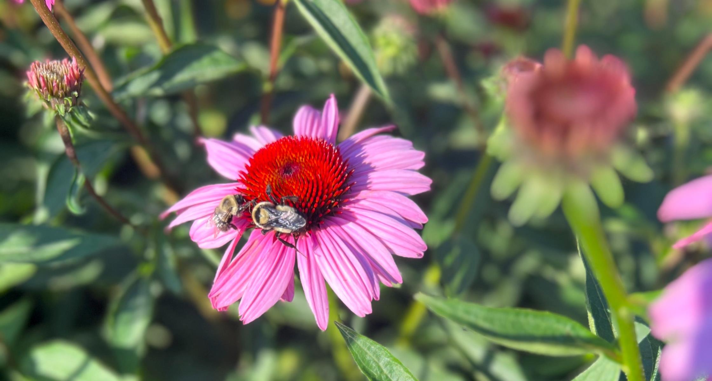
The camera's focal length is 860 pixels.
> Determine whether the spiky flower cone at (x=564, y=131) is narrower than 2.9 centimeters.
No.
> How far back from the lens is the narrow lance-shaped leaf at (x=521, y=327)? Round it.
The camera is 23 centimeters from the narrow lance-shaped leaf at (x=521, y=327).
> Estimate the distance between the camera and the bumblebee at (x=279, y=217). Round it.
Looks like 29 centimeters.
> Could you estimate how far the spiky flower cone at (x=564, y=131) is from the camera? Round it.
I'd say 20 centimeters.
